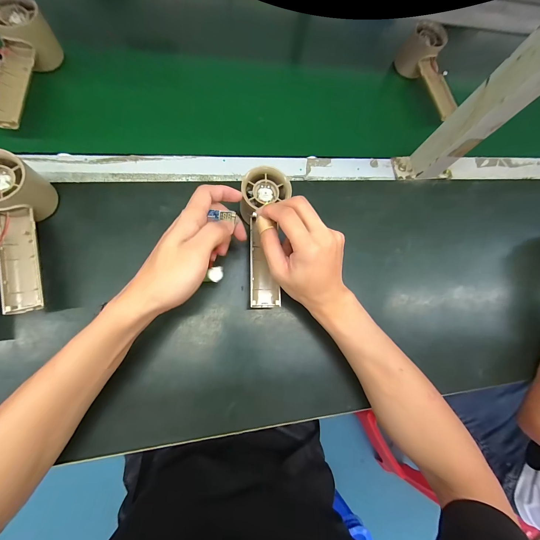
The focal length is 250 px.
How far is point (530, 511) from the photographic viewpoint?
1.544 feet

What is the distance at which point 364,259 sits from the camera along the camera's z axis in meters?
0.363

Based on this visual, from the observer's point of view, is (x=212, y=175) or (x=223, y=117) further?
(x=223, y=117)

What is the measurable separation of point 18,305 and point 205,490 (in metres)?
0.297

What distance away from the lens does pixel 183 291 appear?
20.4 centimetres

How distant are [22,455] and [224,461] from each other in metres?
0.245

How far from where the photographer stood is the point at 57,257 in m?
0.288

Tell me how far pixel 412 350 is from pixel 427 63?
0.454 meters

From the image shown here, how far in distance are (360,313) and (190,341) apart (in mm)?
194

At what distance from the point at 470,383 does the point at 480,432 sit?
325 mm

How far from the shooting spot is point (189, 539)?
10.22 inches

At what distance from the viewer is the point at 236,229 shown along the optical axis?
0.881 feet

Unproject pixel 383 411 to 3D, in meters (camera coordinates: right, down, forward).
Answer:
(0.125, 0.156, 0.282)

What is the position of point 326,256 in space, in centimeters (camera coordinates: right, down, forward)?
(5.3, -1.3, 23.9)

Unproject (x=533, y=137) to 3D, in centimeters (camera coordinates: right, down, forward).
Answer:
(65.9, -33.0, 63.7)

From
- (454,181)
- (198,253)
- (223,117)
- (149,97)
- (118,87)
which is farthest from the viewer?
(223,117)

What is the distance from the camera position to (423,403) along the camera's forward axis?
0.264 metres

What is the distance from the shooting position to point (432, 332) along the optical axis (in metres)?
0.347

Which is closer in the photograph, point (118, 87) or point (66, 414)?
point (66, 414)

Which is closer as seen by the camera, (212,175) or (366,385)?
(366,385)

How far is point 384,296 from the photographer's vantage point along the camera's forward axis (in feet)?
1.158

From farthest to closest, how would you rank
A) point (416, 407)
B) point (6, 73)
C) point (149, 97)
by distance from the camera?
point (149, 97) → point (6, 73) → point (416, 407)

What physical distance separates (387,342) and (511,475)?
0.506 meters
